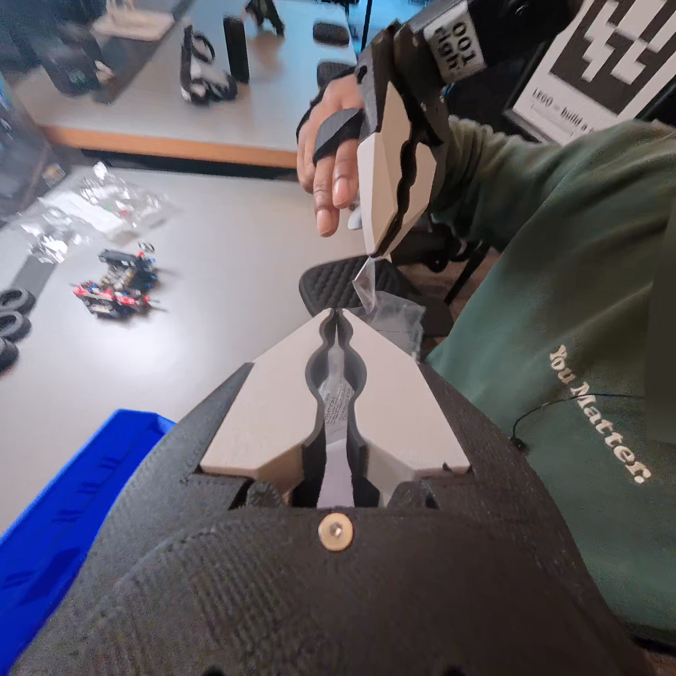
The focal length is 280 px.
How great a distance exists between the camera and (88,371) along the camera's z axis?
1.241 feet

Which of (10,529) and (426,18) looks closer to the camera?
(426,18)

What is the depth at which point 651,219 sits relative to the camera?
257mm

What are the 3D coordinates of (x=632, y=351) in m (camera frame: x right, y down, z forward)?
(0.257, 0.012, 0.248)

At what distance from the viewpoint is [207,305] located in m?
0.453

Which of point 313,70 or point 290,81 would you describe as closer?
point 290,81

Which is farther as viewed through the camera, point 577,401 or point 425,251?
point 425,251

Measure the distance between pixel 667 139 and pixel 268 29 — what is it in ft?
4.049

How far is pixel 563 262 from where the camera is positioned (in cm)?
30.8

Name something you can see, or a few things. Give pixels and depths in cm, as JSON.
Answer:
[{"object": "green sweatshirt", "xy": [567, 292], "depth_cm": 30.1}]

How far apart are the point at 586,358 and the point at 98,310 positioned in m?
0.597

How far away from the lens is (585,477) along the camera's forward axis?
10.28 inches

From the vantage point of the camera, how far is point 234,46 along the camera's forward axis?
660mm

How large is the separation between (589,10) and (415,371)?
29.44 inches

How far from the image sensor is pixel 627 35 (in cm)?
43.5

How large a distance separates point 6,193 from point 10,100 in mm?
141

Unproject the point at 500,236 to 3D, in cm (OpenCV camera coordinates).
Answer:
(23.3, -14.5, 40.6)

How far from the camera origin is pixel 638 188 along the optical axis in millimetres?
269
